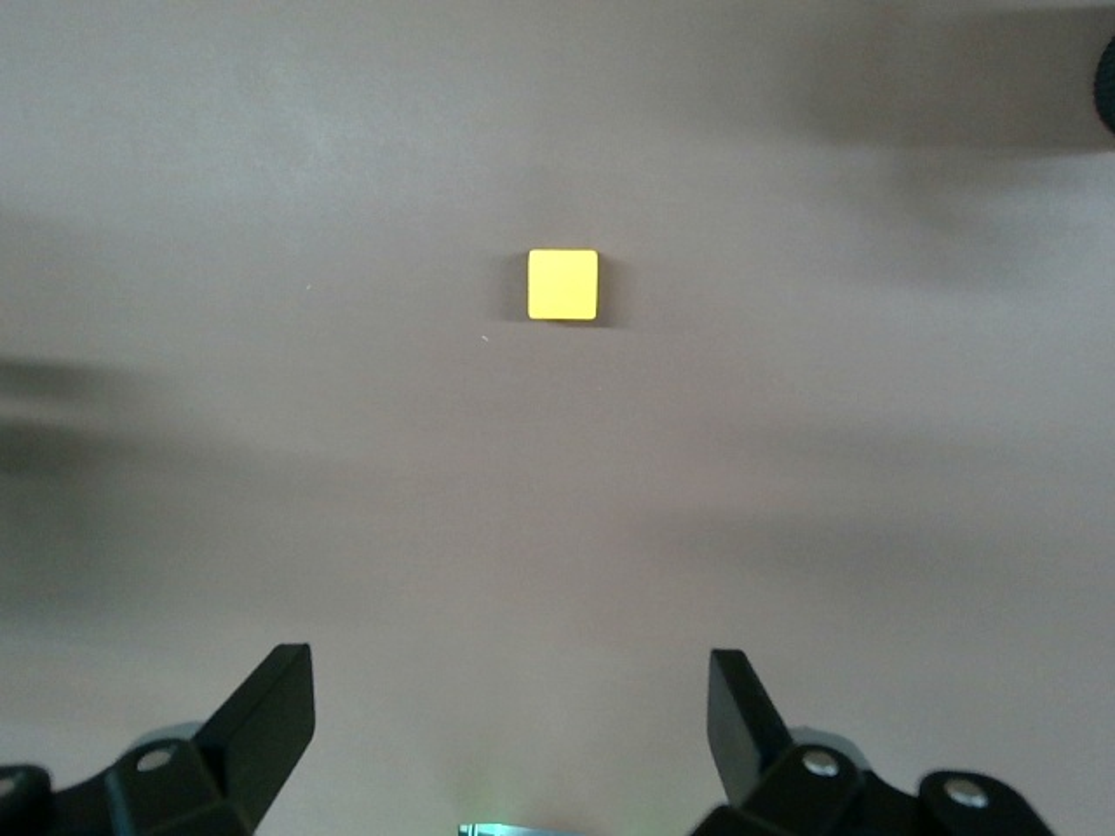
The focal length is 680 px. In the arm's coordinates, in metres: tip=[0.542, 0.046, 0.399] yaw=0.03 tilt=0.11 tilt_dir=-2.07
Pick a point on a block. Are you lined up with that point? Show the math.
Block: pixel (561, 284)
Where the gripper would land: (571, 390)
Error right in the image ≈ -0.004 m
Error up in the image ≈ 0.085 m
Image right, in the arm's axes = (cos(yaw), sin(yaw)) = (cos(0.03), sin(0.03)) = (1.000, 0.030)
Image up, in the arm's axes = (-sin(yaw), cos(yaw)) = (-0.030, 1.000)
Move = error right × image right + error up × image up = -0.004 × (1.000, 0.030) + 0.085 × (-0.030, 1.000) = (-0.007, 0.085) m
Target = tip + move = (0.542, 0.046) + (-0.007, 0.085) = (0.535, 0.131) m
Length of the move = √((-0.007)² + 0.085²) = 0.085 m
Lined up (within 0.02 m)? 0.085 ≥ 0.02, so no
